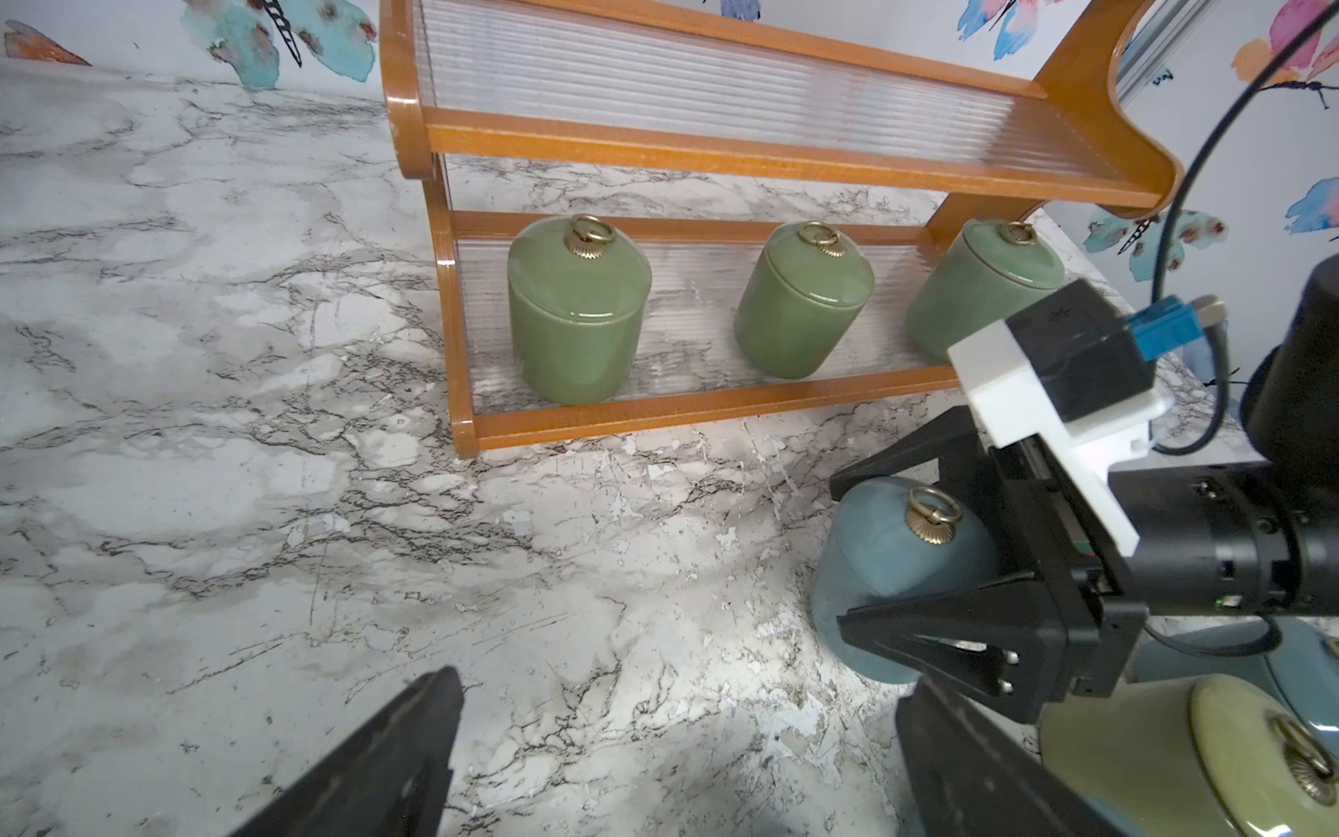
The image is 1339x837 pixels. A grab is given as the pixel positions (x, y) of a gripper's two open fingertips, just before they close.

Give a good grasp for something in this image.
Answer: [[746, 256], [866, 323]]

